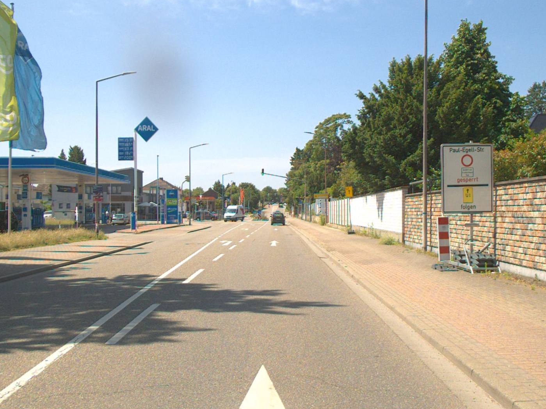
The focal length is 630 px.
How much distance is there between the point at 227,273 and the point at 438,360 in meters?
9.13

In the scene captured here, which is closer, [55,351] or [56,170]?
[55,351]

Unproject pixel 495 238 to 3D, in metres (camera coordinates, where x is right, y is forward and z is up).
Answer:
(5.44, 15.36, -0.79)

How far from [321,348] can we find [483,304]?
3.79 m

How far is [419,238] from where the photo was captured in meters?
23.5

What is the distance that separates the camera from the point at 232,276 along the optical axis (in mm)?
14886

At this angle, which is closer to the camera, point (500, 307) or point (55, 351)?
point (55, 351)

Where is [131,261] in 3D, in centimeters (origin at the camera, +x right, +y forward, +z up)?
(-458, 2038, -176)

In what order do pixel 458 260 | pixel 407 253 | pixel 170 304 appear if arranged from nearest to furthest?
pixel 170 304 < pixel 458 260 < pixel 407 253

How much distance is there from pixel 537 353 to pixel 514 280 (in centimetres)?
665

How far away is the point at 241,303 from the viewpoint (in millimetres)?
10513

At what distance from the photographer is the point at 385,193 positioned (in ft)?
98.3

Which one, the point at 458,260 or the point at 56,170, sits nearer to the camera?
the point at 458,260

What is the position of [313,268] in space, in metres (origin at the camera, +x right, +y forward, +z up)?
(1.13, 17.38, -1.68)

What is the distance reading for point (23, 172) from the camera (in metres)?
45.2

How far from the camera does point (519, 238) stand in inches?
546

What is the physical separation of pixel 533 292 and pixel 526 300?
1.19 m

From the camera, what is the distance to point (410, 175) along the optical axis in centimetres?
2764

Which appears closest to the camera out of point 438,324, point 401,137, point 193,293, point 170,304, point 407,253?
point 438,324

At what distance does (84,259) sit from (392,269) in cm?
1058

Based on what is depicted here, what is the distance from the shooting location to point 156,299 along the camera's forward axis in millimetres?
10790

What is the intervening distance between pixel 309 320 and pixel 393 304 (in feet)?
6.32

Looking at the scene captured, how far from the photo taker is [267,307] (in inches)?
392
